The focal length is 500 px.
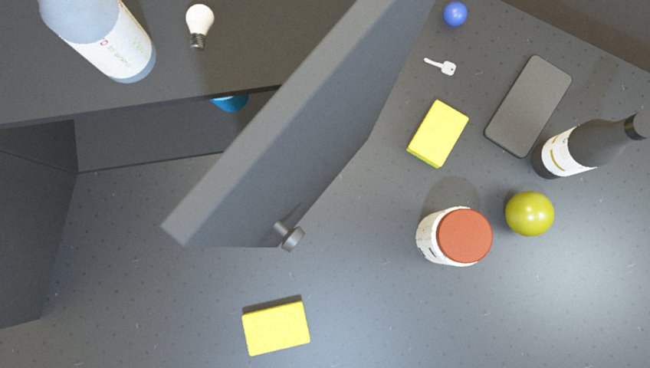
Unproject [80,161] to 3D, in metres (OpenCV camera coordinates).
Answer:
(-0.364, -0.034, 0.751)

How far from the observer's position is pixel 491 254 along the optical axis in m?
0.762

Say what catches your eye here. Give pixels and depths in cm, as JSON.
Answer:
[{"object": "bottle", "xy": [588, 146], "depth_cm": 62.8}, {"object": "sponge", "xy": [276, 327], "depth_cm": 70.9}, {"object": "bulb", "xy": [199, 25], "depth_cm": 48.2}, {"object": "key", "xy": [444, 67], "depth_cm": 79.4}]

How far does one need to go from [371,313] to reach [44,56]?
0.531 meters

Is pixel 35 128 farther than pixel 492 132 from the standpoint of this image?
No

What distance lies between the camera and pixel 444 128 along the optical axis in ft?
2.474

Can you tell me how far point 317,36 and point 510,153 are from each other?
1.357 ft

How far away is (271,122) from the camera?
0.225m

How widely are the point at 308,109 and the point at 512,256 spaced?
0.616 metres

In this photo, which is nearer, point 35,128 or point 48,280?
point 35,128

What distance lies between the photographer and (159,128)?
0.760 m

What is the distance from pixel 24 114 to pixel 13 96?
2.2 cm

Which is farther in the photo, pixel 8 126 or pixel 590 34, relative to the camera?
pixel 590 34

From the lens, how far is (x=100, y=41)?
405mm

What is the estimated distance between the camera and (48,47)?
1.639 ft

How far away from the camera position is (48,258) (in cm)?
72.6

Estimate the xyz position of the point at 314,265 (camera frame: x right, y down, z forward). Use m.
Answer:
(-0.015, 0.122, 0.755)

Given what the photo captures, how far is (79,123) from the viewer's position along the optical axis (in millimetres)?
758
